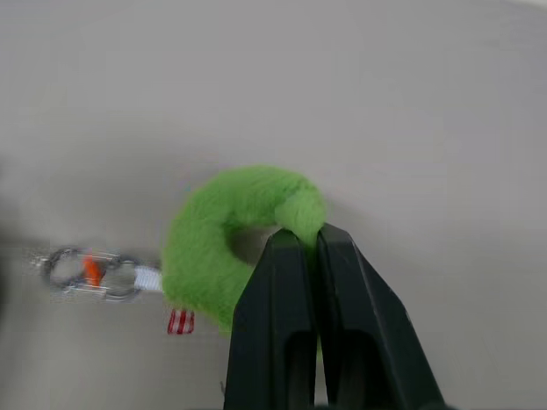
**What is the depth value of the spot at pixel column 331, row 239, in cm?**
7.9 cm

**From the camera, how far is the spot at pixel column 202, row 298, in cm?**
9.3 cm

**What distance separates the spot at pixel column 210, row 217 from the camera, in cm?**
10.3 cm

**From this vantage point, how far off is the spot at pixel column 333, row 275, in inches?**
2.7 in

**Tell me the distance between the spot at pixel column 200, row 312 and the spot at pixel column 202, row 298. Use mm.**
4 mm

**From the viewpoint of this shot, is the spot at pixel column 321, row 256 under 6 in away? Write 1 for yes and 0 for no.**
1

